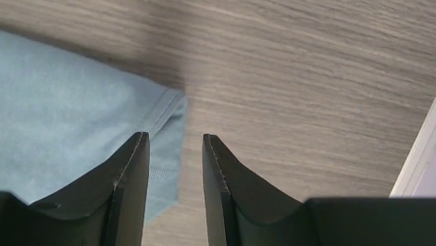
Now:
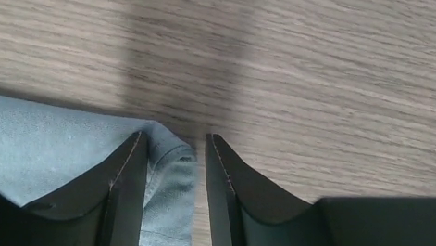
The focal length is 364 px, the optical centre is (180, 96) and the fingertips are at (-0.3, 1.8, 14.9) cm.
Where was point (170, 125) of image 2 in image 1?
[167, 61]
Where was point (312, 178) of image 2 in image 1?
[276, 105]
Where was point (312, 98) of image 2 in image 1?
[274, 40]
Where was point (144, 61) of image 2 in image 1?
[147, 9]
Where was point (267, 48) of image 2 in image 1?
[239, 0]
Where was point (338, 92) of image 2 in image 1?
[293, 35]
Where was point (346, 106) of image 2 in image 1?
[299, 46]
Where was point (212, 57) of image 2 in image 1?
[198, 6]
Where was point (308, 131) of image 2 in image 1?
[271, 66]
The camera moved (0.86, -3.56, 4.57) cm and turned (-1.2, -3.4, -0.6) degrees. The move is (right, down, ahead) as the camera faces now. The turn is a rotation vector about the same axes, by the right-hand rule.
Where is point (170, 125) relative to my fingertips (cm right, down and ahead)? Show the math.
Same point in image 1: (167, 61)
Lens distortion: small
Without the rotation = (167, 61) rotated by (1.2, 3.4, 0.6) degrees = (189, 53)
Shift in y = 53 - 125 = -72 px
Pixels from centre = 53 - 96 = -43 px
Depth = (focal length * move down - pixels from centre * move ahead) / shift = (364 * (-3.56) - (-43) * 4.57) / (-72) = (-1295.84 - (-196.51)) / (-72) = -1099.33 / (-72) = 15.3 cm
Right of the camera = (x - centre x) * depth / focal length = (170 - 180) * 15.3 / 364 = -0.4 cm
Down from the camera = (y - centre y) * depth / focal length = (125 - 96) * 15.3 / 364 = 1.2 cm
Offset = (right, down, depth) - fingertips = (-0.4, 1.2, 15.3) - (-0.3, 1.8, 14.9) = (-0.1, -0.6, 0.4) cm
If I closed now, would that point be between the fingertips? maybe
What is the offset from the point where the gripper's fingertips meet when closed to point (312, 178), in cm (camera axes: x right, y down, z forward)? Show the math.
Same point in image 1: (276, 105)
Lens distortion: small
Without the rotation = (276, 105) rotated by (1.2, 3.4, 0.6) degrees = (299, 99)
Shift in y = 99 - 178 = -79 px
Pixels from centre = 99 - 96 = 3 px
Depth = (focal length * move down - pixels from centre * move ahead) / shift = (364 * (-3.56) - 3 * 4.57) / (-79) = (-1295.84 - 13.71) / (-79) = -1309.55 / (-79) = 16.6 cm
Right of the camera = (x - centre x) * depth / focal length = (312 - 180) * 16.6 / 364 = 6.0 cm
Down from the camera = (y - centre y) * depth / focal length = (178 - 96) * 16.6 / 364 = 3.7 cm
Offset = (right, down, depth) - fingertips = (6.0, 3.7, 16.6) - (-0.3, 1.8, 14.9) = (6.3, 1.9, 1.7) cm
If I closed now, would that point be between the fingertips? no
